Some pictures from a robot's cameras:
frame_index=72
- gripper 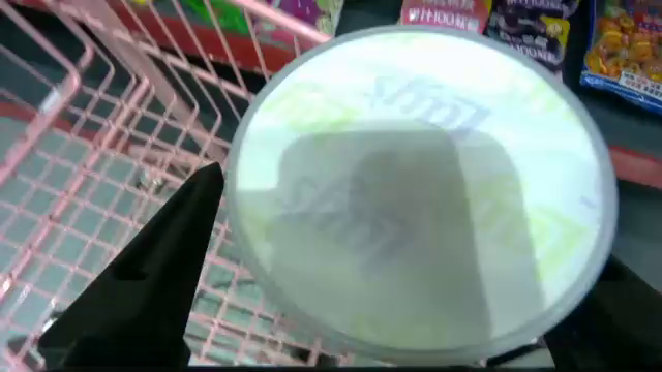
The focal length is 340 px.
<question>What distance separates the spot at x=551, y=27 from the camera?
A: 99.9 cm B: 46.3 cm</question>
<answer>B: 46.3 cm</answer>
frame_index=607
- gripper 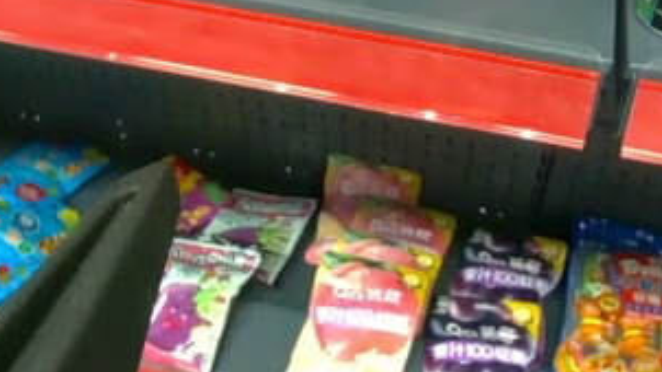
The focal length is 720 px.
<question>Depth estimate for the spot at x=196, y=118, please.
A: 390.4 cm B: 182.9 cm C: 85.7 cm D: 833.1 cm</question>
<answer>C: 85.7 cm</answer>
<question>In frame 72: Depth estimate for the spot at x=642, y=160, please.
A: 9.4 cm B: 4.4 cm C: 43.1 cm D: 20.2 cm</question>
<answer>C: 43.1 cm</answer>
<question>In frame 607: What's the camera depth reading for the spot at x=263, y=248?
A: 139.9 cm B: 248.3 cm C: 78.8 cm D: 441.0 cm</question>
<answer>C: 78.8 cm</answer>
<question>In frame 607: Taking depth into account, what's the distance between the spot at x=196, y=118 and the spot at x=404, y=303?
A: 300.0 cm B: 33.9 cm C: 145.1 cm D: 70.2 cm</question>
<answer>B: 33.9 cm</answer>
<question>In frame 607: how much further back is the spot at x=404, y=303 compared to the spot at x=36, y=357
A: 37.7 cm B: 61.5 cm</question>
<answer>B: 61.5 cm</answer>
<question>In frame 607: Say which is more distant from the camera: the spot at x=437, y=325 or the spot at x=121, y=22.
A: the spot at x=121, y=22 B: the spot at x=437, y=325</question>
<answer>B: the spot at x=437, y=325</answer>
